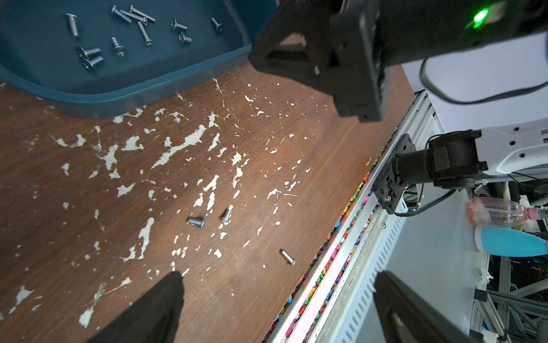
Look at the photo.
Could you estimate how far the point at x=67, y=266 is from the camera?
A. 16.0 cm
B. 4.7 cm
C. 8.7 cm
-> A. 16.0 cm
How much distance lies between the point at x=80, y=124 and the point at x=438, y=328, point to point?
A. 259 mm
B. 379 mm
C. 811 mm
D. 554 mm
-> A. 259 mm
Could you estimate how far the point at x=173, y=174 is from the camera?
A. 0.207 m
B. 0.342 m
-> A. 0.207 m
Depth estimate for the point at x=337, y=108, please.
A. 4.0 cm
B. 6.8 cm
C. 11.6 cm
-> C. 11.6 cm
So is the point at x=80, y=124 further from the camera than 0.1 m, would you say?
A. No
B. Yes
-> B. Yes
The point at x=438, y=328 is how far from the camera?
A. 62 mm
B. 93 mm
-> A. 62 mm
